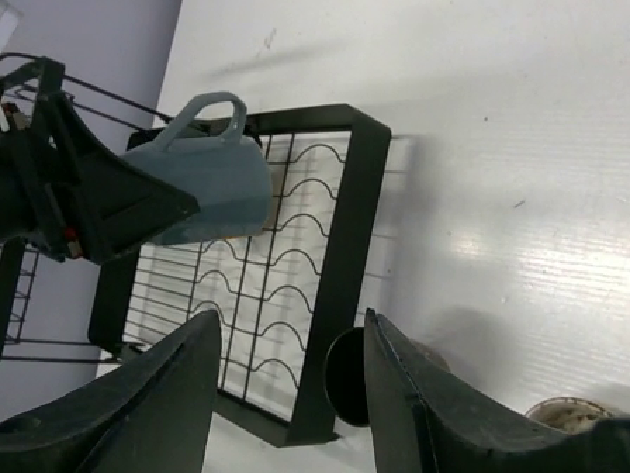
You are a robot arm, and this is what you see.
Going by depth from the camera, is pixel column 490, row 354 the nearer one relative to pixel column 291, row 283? Yes.
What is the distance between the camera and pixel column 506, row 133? About 16.9in.
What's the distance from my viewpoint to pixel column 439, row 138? About 18.6in.
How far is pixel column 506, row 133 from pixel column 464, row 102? About 2.0in.
